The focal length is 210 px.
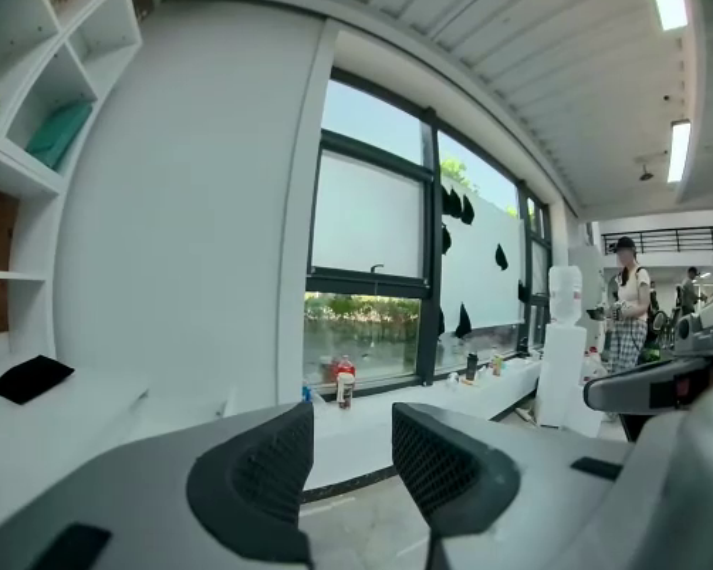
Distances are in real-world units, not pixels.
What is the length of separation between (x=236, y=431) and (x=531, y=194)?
12.915 feet

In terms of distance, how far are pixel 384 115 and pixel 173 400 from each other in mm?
2026

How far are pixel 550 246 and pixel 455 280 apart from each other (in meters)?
2.694

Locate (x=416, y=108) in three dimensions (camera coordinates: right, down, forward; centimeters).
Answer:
(50.7, -149.3, 150.8)

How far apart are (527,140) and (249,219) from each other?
2832 millimetres

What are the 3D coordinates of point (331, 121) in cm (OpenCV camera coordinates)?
(-15.2, -103.1, 117.5)

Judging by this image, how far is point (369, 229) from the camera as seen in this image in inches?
50.35

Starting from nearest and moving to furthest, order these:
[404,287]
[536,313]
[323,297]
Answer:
[323,297]
[404,287]
[536,313]

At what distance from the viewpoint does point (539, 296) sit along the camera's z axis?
95.05 inches

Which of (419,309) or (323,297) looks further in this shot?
(419,309)

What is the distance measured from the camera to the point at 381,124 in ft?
4.436

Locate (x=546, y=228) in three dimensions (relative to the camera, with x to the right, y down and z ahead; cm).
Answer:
(314.7, -99.1, 286.1)

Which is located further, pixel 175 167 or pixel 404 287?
pixel 404 287

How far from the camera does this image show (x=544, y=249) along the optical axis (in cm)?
271.1

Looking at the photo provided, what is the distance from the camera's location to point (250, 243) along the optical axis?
711mm

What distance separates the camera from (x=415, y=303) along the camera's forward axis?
1474mm

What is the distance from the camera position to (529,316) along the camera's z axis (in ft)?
7.232

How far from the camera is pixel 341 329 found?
121.4 cm

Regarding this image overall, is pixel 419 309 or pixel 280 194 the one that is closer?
pixel 280 194

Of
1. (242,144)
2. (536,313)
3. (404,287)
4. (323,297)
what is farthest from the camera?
(536,313)

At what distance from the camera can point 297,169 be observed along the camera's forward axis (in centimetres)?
77.9

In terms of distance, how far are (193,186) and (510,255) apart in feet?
8.974

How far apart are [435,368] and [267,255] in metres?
1.446
